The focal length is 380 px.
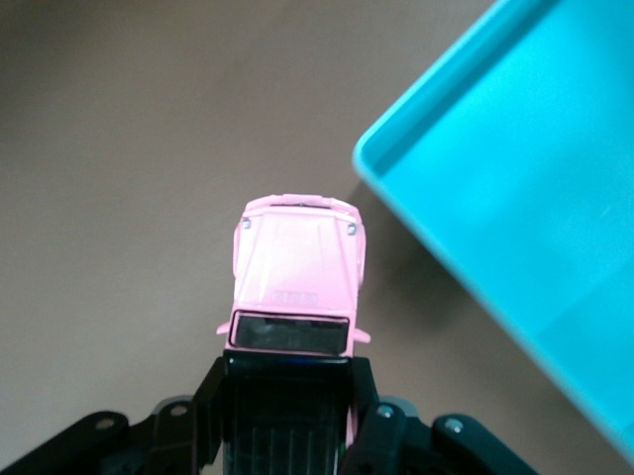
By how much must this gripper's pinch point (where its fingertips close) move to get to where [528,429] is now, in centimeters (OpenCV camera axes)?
(16.9, 8.5, 12.3)

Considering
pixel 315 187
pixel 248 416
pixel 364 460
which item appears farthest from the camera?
pixel 315 187

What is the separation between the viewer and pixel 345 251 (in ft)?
0.453

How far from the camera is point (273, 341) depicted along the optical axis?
0.126 metres

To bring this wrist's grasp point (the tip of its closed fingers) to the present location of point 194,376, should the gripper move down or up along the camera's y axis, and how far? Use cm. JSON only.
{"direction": "down", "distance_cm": 4.8}

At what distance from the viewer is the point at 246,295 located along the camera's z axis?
0.434 feet

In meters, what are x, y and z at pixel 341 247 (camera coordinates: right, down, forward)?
(0.008, 0.003, 0.138)

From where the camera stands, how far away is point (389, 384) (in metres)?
0.287

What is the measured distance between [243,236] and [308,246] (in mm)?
24

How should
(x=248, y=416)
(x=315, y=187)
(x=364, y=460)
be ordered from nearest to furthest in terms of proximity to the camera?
(x=364, y=460) < (x=248, y=416) < (x=315, y=187)

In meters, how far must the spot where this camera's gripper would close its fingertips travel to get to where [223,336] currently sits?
0.144

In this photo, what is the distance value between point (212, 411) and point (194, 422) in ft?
0.051

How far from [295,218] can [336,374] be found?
5.6 cm

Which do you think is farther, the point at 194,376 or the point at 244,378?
the point at 194,376

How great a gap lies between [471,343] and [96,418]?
251 mm

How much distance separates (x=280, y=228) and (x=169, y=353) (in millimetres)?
212

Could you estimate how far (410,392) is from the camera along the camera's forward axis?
28.7cm

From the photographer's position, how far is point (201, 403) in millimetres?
122

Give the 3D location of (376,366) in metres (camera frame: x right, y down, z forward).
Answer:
(0.043, 0.095, 0.286)

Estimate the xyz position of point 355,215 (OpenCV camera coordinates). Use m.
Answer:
(0.013, -0.009, 0.142)

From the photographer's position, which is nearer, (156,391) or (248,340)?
(248,340)

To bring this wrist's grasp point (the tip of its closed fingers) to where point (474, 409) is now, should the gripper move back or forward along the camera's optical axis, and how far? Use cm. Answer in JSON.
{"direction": "forward", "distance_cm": 12.4}

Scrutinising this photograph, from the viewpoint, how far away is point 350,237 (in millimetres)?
139

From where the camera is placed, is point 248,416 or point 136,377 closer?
point 248,416

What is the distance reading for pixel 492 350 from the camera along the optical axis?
0.933 feet

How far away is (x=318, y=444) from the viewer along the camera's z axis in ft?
0.404
